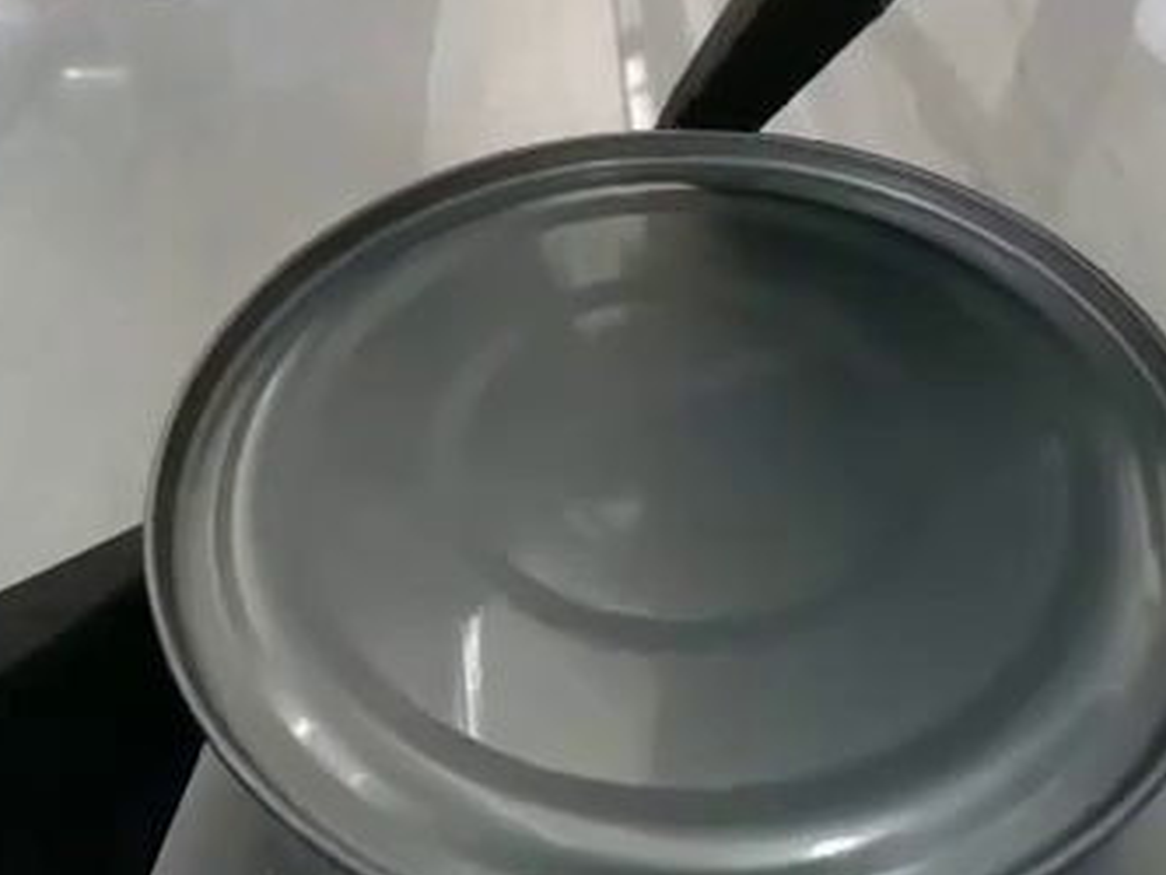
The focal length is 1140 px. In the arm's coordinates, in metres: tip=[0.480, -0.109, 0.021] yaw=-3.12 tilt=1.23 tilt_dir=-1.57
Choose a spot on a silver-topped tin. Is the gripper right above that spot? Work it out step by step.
Silver-topped tin: at (695, 533)
Where the gripper would land: (678, 548)
Error right in the image ≈ -0.002 m
Error up in the image ≈ -0.015 m
Image right, in the arm's axes = (cos(yaw), sin(yaw)) = (cos(-3.12), sin(-3.12)) = (-1.000, -0.022)
Image up, in the arm's axes = (-sin(yaw), cos(yaw)) = (0.022, -1.000)
Move = error right · image right + error up · image up = -0.002 · (-1.000, -0.022) + (-0.015) · (0.022, -1.000) = (0.002, 0.015) m
New position = tip + move = (0.480, -0.109) + (0.002, 0.015) = (0.482, -0.094) m
Distance to move = √(0.002² + 0.015²) = 0.015 m
Lined up (within 0.02 m)? 0.015 < 0.02, so yes
